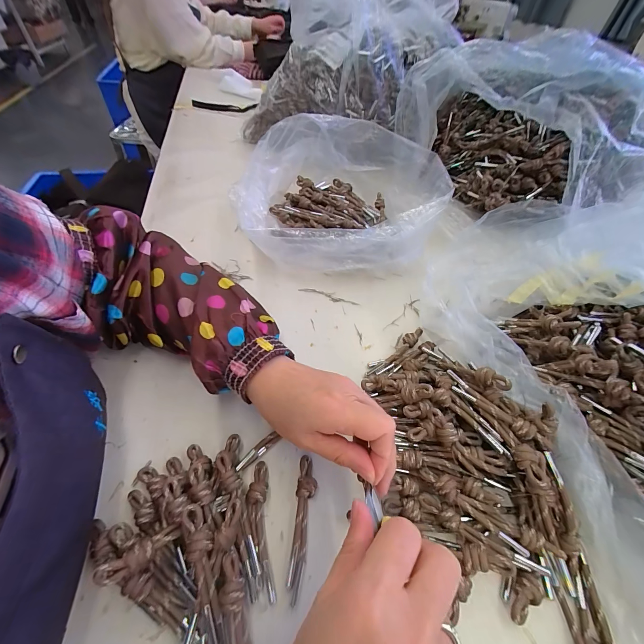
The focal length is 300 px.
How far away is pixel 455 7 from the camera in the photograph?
0.69 meters

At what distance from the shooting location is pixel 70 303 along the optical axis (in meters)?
0.23

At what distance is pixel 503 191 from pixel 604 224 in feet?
0.69

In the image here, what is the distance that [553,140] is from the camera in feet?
1.60

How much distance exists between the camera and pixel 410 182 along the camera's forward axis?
48.9 centimetres

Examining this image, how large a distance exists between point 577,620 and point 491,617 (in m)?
0.06

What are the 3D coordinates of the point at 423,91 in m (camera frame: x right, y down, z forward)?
(0.150, -0.340, 0.443)

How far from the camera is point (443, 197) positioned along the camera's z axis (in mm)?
405

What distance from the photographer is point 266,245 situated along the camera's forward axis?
0.40m

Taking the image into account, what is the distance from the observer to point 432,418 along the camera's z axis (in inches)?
10.25

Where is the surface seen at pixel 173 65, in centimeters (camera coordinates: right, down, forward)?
(-58.9, -101.4, 118.9)

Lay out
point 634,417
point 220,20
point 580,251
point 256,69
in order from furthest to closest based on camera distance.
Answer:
point 220,20
point 256,69
point 580,251
point 634,417

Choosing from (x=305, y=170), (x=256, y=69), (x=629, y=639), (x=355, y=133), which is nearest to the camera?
(x=629, y=639)

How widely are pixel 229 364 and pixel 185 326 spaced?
6.1 cm

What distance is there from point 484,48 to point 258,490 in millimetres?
549

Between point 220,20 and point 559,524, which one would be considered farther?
point 220,20

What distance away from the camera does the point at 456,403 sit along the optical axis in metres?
0.28

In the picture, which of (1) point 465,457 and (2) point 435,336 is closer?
(1) point 465,457

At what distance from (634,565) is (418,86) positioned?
56.1cm

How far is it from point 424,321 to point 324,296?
0.422 feet

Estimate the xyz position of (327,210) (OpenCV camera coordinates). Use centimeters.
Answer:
(0.8, -17.0, 45.5)

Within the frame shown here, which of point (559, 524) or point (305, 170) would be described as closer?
point (559, 524)

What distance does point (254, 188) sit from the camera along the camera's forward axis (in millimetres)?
409
